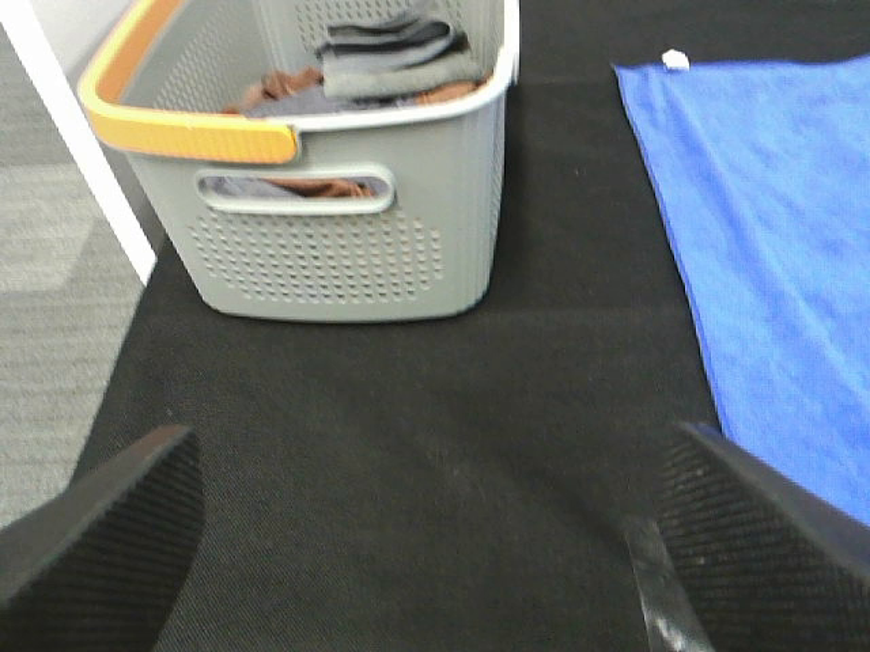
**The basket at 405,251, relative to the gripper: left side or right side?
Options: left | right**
left

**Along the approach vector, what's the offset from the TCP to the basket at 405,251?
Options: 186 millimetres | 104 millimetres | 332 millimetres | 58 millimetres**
332 millimetres

